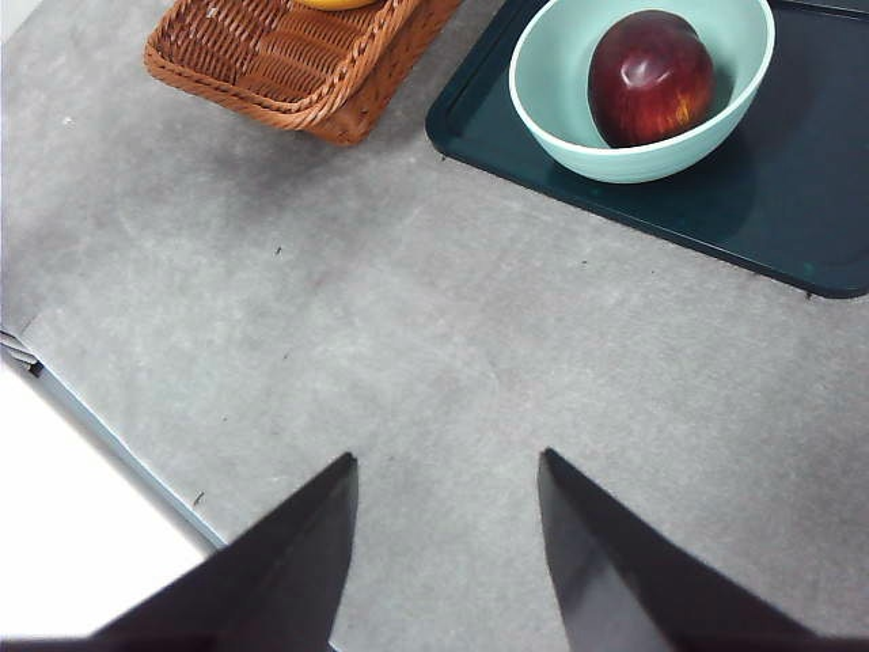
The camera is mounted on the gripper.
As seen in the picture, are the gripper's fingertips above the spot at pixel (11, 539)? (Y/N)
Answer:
Y.
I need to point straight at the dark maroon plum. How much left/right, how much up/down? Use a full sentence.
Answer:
Centering the claw on the dark maroon plum means moving it 9.5 cm to the right and 7.6 cm up.
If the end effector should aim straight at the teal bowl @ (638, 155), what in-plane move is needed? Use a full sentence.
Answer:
Aiming the tool tip at the teal bowl without moving forward requires 8.5 cm to the right and 4.4 cm up.
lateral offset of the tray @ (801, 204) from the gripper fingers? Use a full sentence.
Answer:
With respect to the gripper tips, the lateral displacement of the tray is 17.0 cm to the right.
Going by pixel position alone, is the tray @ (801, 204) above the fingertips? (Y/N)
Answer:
Y.
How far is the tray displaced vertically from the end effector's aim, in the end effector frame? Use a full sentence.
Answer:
In the eye-in-hand camera, the up/down gap between the gripper's aim and the tray is 1.9 cm up.
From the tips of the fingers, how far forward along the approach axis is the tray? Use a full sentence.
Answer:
In the pointing direction, the distance still to close between the jaws and the tray is 19.1 cm.
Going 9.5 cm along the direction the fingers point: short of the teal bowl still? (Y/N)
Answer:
Y.
